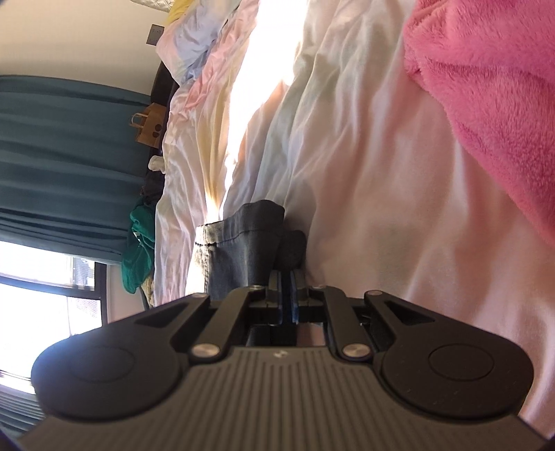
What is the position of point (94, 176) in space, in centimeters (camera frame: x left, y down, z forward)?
(128.8, -27.1, 141.7)

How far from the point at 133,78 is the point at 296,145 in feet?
6.31

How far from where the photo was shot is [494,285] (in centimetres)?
8.6

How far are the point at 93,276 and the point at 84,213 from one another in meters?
0.49

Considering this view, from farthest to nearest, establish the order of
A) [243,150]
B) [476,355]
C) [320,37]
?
[243,150]
[320,37]
[476,355]

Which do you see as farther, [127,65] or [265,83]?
[127,65]

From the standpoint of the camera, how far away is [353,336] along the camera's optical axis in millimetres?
63

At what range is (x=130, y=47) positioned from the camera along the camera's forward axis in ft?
3.83

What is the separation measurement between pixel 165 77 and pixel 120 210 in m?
0.93

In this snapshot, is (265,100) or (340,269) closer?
(340,269)

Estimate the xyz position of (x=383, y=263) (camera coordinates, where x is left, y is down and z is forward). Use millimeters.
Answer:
(-60, 29, 144)

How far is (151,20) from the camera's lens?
0.99 metres

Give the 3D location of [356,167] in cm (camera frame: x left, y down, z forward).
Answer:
(-5.1, -3.3, 17.0)

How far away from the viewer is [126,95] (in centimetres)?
160.0

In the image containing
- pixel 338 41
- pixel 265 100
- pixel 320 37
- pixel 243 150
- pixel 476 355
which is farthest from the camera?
pixel 243 150

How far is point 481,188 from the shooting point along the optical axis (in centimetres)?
9.9

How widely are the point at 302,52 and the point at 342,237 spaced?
8.41 inches

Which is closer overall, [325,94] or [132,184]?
[325,94]

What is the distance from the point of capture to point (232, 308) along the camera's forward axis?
3.18 inches

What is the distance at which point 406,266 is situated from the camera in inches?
5.15

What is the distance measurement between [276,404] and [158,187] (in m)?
1.41

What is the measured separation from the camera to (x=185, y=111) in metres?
0.67

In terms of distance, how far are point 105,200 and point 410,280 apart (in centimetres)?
184.4
